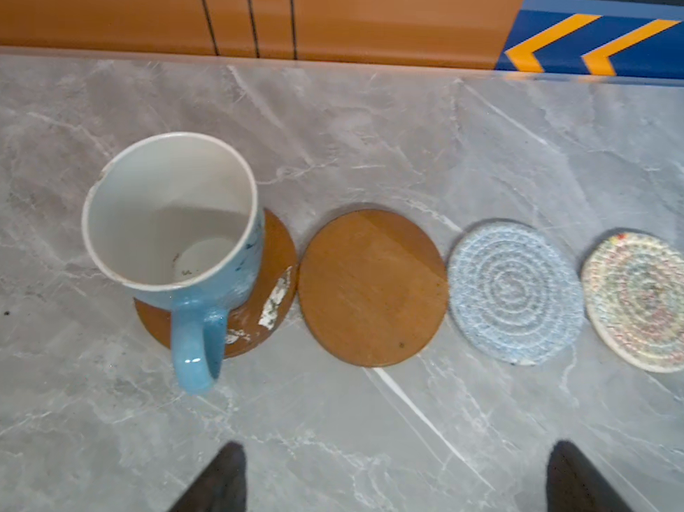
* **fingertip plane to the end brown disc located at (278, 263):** 0.223 metres
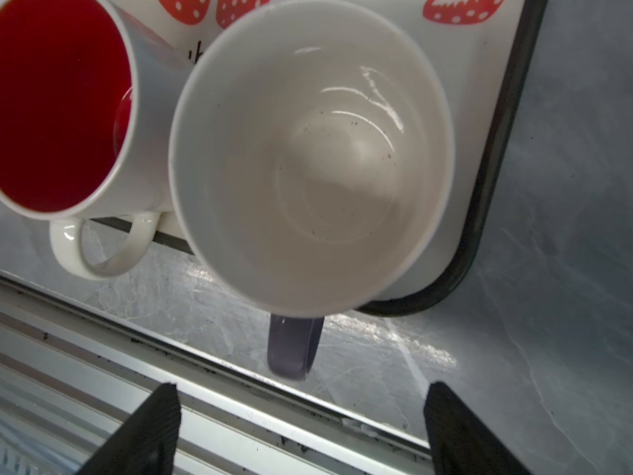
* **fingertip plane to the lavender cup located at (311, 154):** 0.115 metres
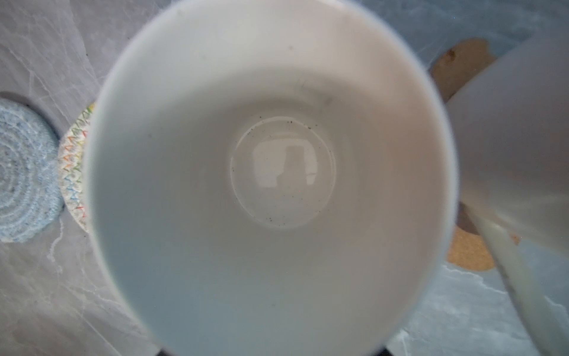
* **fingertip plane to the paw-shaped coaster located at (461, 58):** 0.070 metres
